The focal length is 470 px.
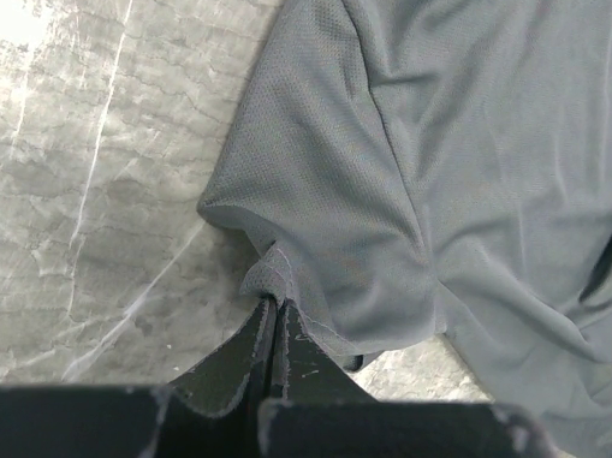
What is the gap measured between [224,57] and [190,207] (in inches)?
2.17

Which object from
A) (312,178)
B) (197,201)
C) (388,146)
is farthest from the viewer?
(388,146)

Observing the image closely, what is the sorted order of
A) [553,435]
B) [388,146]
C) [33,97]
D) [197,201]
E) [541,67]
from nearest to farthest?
[33,97]
[197,201]
[388,146]
[541,67]
[553,435]

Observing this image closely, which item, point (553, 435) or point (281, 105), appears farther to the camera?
point (553, 435)

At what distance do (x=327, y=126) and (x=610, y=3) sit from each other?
21.2 centimetres

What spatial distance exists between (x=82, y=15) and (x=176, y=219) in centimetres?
7.1

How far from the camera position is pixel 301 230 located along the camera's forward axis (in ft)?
0.66

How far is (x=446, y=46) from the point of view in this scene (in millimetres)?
222

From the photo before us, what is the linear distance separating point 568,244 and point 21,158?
1.046 ft

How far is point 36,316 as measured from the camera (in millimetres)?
153

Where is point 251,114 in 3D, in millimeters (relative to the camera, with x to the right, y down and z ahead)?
(-20, -42, 177)

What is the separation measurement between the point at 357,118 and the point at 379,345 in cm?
10.9

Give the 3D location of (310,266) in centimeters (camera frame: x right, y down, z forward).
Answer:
(0.2, 1.6, 20.7)

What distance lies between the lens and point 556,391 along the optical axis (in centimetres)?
35.4

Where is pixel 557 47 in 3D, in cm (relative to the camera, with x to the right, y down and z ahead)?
(13.9, -10.1, 26.6)

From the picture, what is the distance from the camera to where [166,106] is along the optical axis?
162 mm

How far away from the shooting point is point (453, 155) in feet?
0.79

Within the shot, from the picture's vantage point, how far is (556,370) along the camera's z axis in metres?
0.35

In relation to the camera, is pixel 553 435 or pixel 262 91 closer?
pixel 262 91

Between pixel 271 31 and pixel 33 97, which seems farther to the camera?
pixel 271 31

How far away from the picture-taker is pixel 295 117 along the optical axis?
18.6cm

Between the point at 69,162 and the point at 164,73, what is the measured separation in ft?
0.14

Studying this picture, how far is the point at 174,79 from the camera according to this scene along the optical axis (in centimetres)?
16.2
